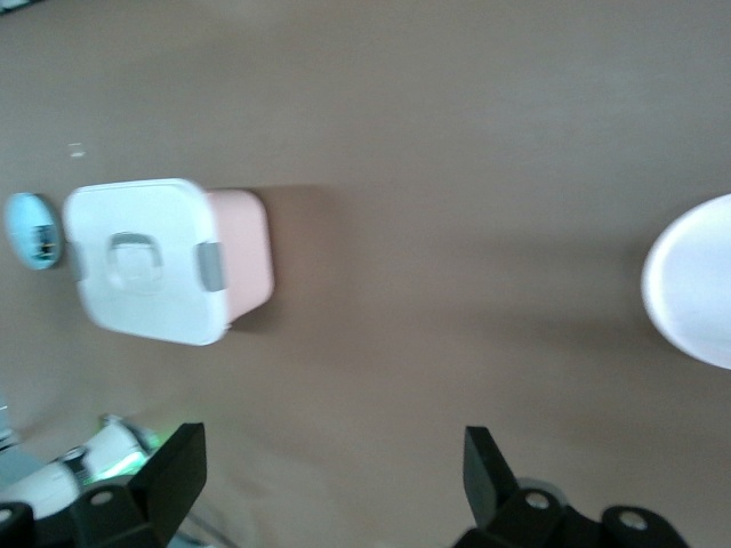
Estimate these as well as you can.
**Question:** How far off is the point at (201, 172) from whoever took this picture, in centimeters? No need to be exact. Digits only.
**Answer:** 77

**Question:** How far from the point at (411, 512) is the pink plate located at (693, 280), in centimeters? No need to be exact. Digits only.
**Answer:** 53

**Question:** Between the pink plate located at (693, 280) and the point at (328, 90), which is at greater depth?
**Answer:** point at (328, 90)

